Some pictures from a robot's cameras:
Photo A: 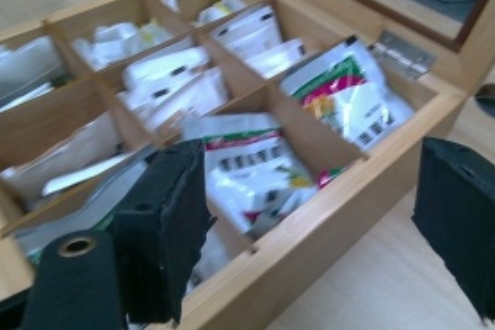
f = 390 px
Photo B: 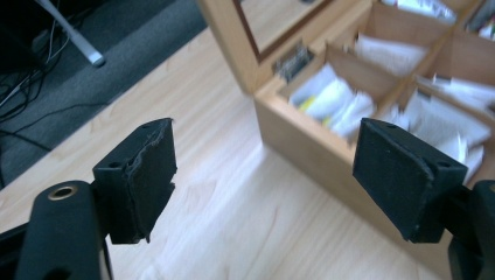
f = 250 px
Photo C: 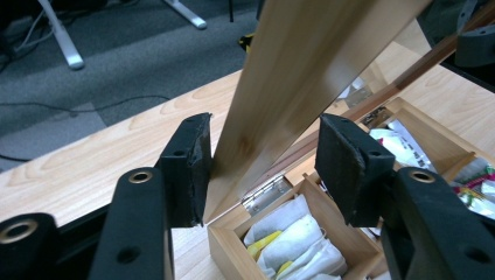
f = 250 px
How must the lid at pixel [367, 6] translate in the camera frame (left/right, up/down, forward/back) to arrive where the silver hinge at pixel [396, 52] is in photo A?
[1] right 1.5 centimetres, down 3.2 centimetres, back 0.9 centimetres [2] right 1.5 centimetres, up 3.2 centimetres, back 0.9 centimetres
1
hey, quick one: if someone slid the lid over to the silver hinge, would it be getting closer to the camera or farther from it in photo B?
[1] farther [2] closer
2
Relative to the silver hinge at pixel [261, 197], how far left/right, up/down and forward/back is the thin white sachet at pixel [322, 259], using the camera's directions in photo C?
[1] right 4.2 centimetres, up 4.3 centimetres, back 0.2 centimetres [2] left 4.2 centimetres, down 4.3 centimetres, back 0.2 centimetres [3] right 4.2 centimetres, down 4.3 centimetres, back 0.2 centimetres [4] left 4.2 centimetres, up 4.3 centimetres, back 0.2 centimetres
3
